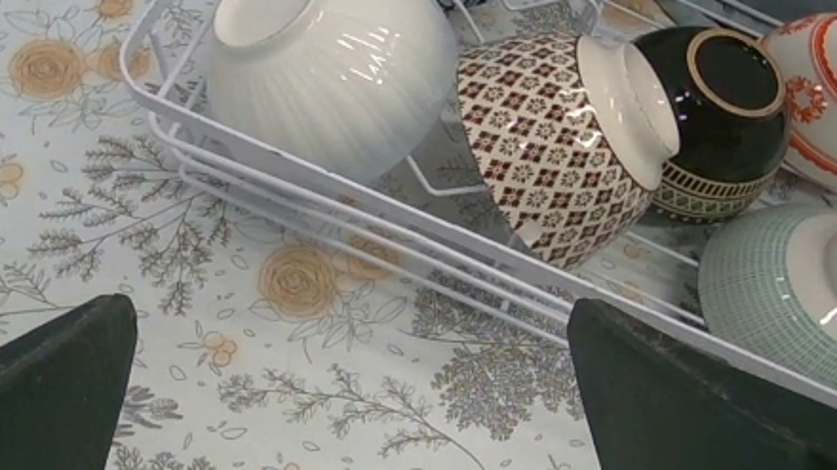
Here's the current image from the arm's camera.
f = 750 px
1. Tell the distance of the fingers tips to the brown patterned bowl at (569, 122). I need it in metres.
0.181
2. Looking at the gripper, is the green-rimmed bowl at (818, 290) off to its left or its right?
right
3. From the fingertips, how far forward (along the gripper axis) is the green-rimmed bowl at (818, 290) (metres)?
0.113
